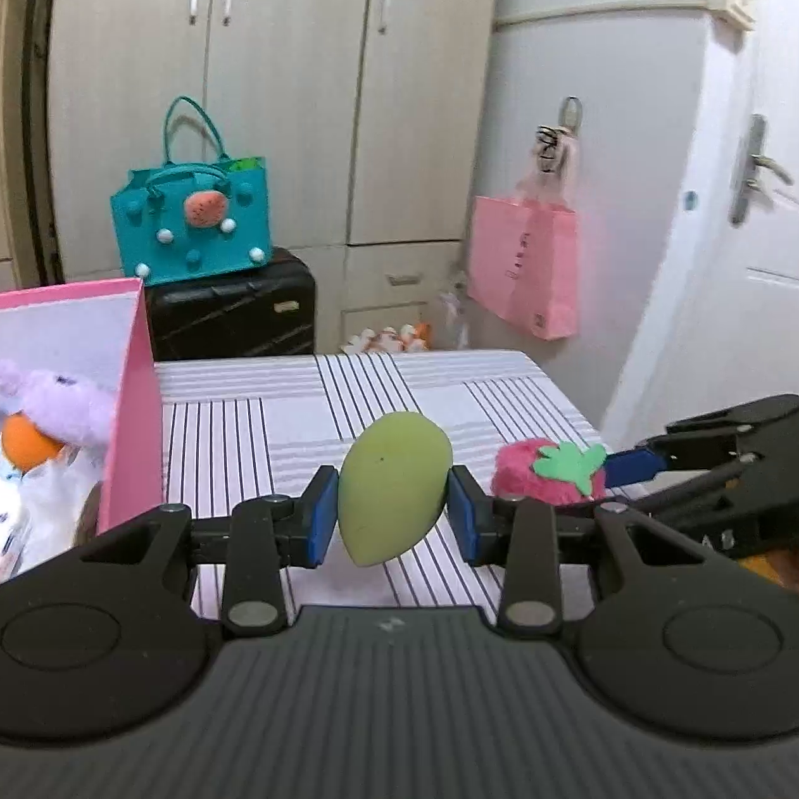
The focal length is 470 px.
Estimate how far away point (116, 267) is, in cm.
90.2
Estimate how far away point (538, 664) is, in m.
0.044
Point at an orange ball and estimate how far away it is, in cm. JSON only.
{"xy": [26, 446], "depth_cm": 21.6}
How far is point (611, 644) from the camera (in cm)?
4.5
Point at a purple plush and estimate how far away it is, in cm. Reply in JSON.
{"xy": [68, 408], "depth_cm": 20.8}
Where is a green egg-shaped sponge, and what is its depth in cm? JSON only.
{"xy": [391, 491], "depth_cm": 14.8}
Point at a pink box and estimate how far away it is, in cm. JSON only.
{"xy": [89, 328], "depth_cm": 28.0}
